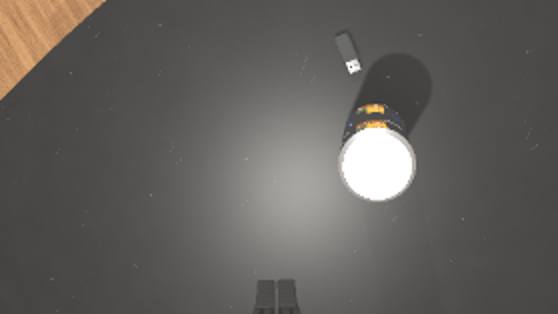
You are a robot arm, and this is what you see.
**Question:** Please verify whether the lens is less than 100 centimetres from the USB stick at (347, 53).
[a] Yes [b] No
**Answer:** [a]

**Question:** Which lies at a shorter distance from the camera: the can at (377, 155) or the spot at pixel (193, 249)?
[a] the can at (377, 155) [b] the spot at pixel (193, 249)
**Answer:** [a]

**Question:** So how far away from us is the spot at pixel (397, 171) in this picture?
[a] 40 centimetres [b] 84 centimetres
**Answer:** [a]

